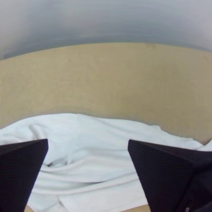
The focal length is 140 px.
[request] Tell me the distance from the camera to the spot at (168, 23). I need it in m.
[reply] about 0.480 m
[request] How far are the spot at (158, 40) and the spot at (189, 90) from each other? I need it in m.
[reply] about 0.326 m
[request] Distance of the spot at (115, 157) from camera < 0.42 m? Write 1 for yes and 0 for no.
[reply] 1
